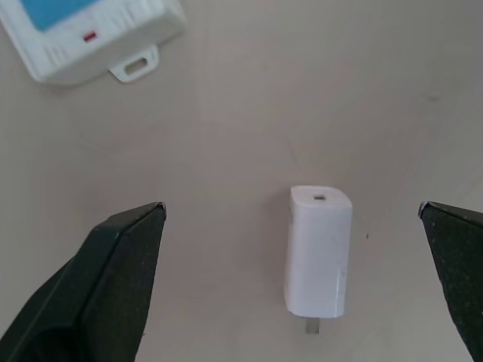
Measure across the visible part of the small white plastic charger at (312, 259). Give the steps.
Physical size: about 2.5 cm
Edge pixels: (287, 257), (348, 262)
Apparent size = sqrt((348 - 287)^2 + (262 - 257)^2) = 61 px
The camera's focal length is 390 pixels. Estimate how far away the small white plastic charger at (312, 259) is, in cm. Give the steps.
Distance from the camera = focal length * physical size / apparent size = 390 * 2.5 / 61 = 16.0 cm
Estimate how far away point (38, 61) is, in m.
0.140
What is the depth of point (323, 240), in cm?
15.1
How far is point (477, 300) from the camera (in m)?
0.078
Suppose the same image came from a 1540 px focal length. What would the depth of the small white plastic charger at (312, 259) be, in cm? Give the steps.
Distance from the camera = focal length * physical size / apparent size = 1540 * 2.5 / 61 = 63.1 cm
